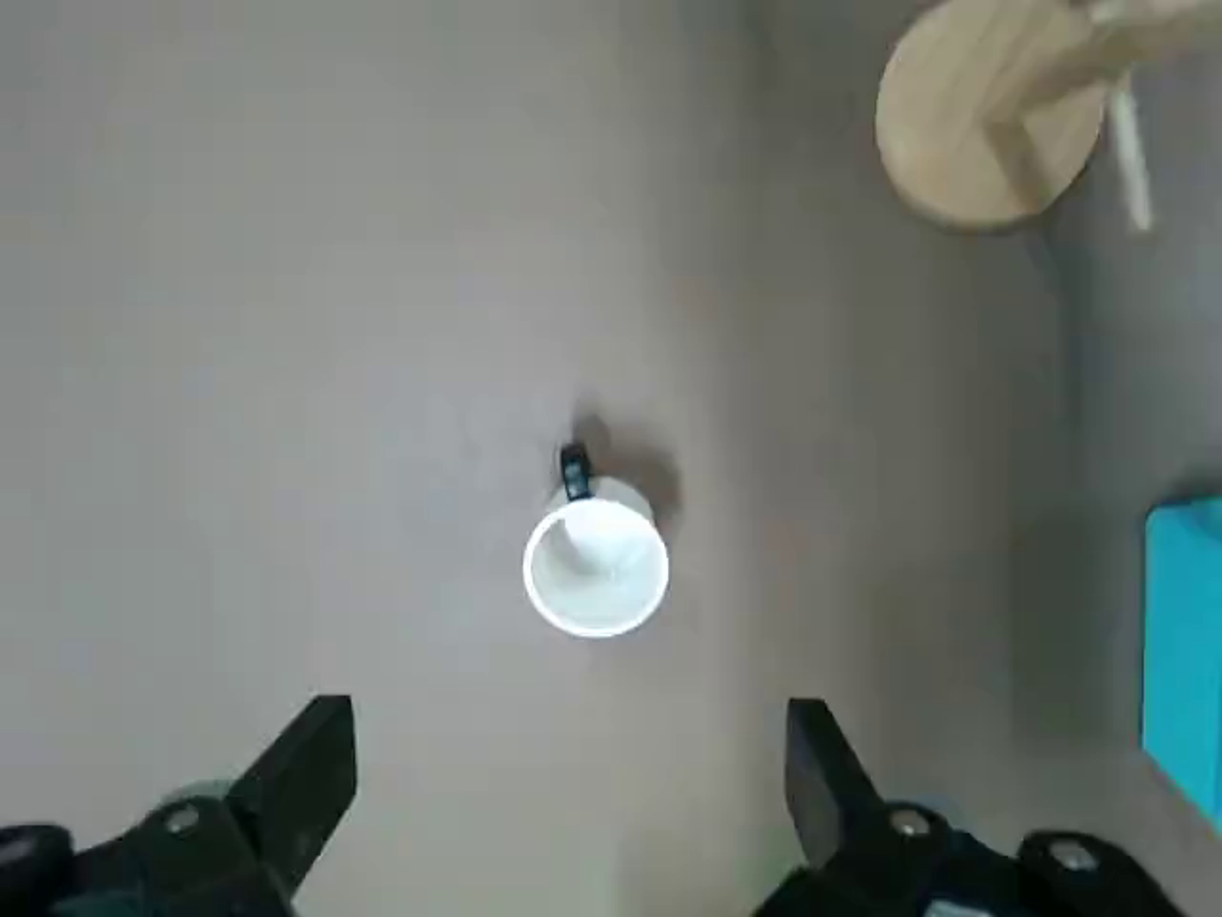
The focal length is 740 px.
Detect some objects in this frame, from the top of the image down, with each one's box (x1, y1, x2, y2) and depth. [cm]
wooden mug tree: [876, 0, 1222, 229]; 48.4 cm
white mug: [523, 443, 668, 638]; 57.3 cm
blue box: [1142, 499, 1222, 827]; 55.2 cm

